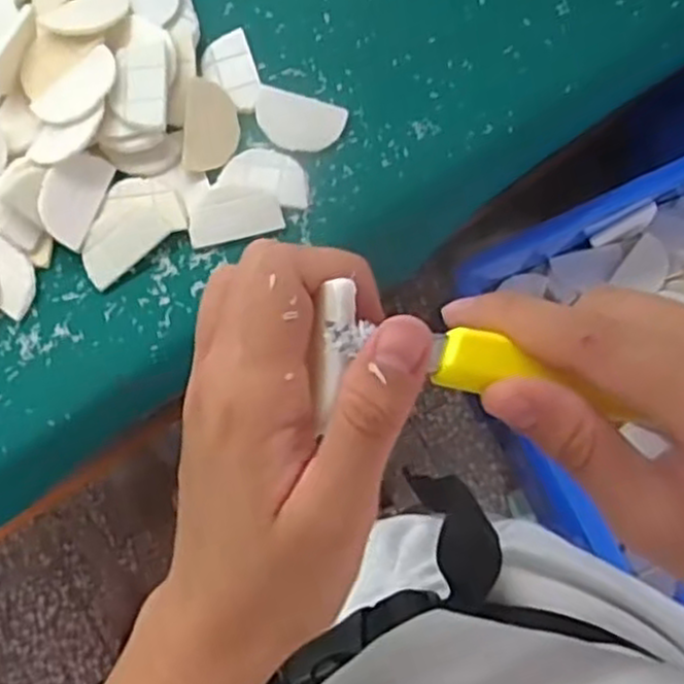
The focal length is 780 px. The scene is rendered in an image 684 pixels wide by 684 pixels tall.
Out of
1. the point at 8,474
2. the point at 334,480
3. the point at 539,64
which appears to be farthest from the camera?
the point at 539,64

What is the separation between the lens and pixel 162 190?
1.832 feet

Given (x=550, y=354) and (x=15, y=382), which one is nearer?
(x=550, y=354)

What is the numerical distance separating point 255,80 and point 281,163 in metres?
0.067

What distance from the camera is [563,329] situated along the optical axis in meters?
0.209

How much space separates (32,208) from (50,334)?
90 mm

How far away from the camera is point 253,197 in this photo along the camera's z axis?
0.565 metres

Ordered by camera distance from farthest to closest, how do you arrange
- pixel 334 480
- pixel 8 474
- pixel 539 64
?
pixel 539 64, pixel 8 474, pixel 334 480

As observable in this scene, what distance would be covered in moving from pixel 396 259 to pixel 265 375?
1.296 feet

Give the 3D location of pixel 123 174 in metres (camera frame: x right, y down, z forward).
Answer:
(-0.160, -0.123, 0.551)

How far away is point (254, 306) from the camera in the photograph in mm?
209

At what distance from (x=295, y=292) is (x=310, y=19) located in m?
0.452

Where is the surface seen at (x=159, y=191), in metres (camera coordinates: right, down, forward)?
(-0.135, -0.112, 0.558)

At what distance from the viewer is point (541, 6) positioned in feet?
1.980

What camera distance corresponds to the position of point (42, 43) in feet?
1.773

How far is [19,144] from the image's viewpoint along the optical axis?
1.735ft

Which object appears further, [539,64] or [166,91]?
[539,64]

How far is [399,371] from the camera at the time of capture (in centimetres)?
20.1

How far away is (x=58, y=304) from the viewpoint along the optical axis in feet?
1.794

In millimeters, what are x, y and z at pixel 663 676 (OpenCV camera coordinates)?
(92, 95, 238)

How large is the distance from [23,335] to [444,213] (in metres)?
0.324

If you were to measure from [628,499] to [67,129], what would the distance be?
454 mm

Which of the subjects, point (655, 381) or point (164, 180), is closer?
point (655, 381)
